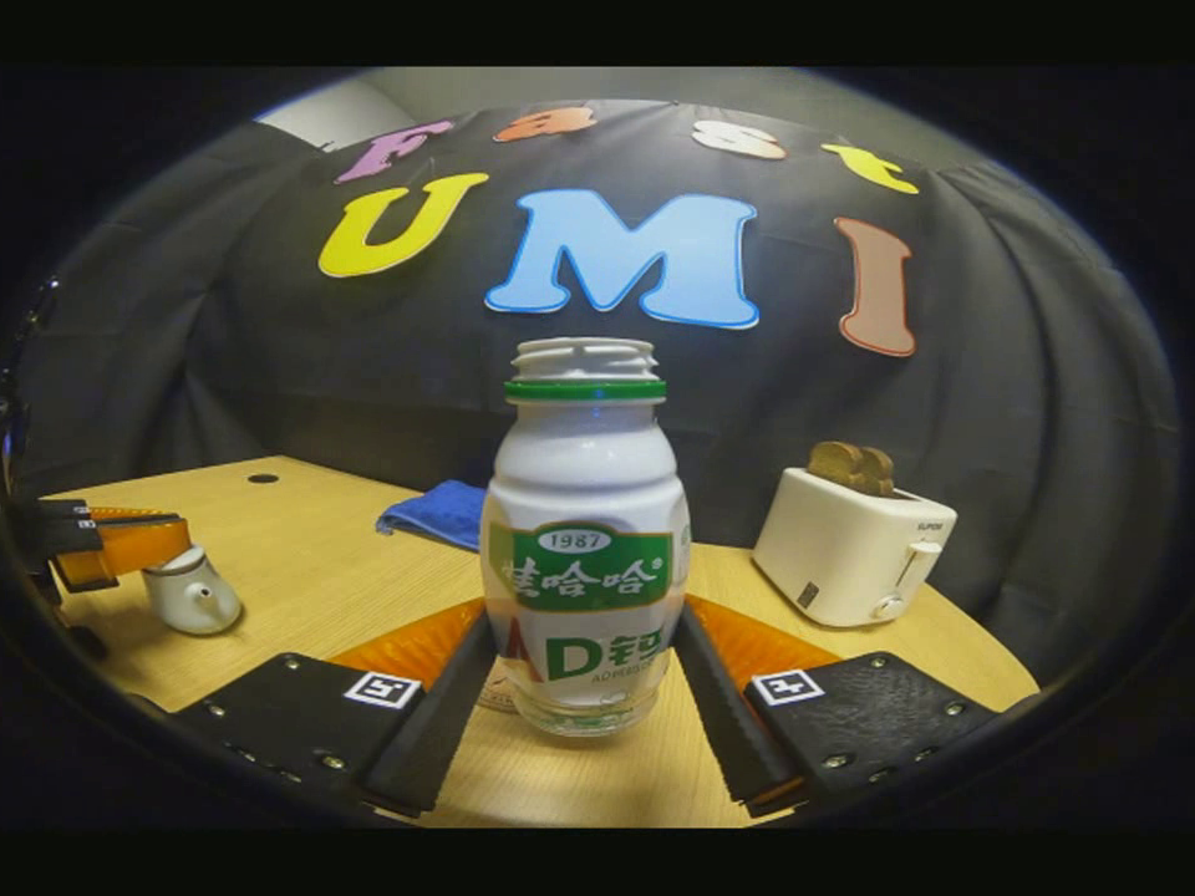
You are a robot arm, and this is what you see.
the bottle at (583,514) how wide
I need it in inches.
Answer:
about 2.2in
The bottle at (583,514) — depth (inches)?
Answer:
about 3.7in
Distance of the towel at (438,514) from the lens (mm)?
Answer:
about 436mm
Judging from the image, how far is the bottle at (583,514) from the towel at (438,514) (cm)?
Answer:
about 37.4cm
